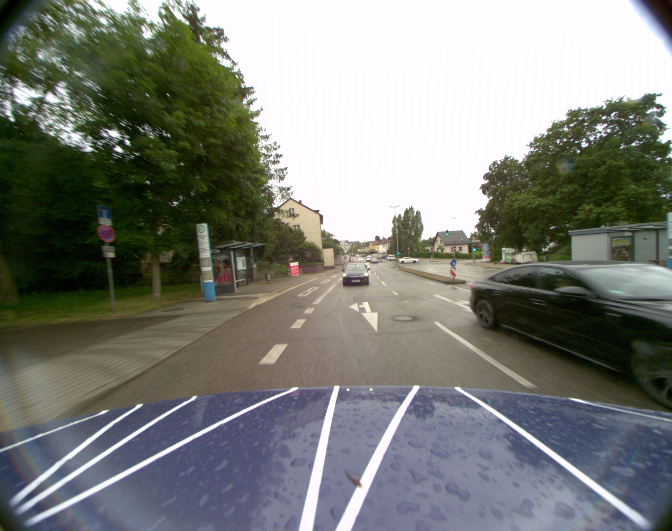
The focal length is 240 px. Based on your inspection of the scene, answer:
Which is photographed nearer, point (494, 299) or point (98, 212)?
point (494, 299)

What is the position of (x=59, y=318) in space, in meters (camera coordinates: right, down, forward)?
(-9.87, 1.80, 8.38)

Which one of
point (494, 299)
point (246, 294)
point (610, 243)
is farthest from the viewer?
point (610, 243)

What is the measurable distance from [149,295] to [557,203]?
37521mm

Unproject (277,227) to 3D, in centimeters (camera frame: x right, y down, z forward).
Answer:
(-648, -445, 2566)

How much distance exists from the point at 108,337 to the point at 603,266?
3157 centimetres

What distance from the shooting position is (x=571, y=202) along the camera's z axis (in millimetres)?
26064

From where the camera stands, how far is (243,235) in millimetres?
17107

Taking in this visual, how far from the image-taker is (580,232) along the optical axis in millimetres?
24365

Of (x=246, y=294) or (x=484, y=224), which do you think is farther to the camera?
(x=484, y=224)

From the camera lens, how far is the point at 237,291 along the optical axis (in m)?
14.9

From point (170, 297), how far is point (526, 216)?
37.4 m

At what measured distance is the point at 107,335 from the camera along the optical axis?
631cm

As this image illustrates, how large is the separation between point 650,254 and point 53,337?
107 feet

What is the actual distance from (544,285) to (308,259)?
30.3 meters

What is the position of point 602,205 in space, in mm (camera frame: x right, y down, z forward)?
(26545, -6307, 23645)

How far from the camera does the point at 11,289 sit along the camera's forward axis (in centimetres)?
914

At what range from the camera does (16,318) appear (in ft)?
27.1

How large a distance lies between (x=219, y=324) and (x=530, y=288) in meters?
8.03

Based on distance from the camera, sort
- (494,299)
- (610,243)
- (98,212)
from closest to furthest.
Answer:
1. (494,299)
2. (98,212)
3. (610,243)

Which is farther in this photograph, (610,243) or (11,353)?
(610,243)

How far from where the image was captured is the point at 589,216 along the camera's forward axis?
23.3m

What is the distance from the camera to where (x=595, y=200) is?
24.5 meters
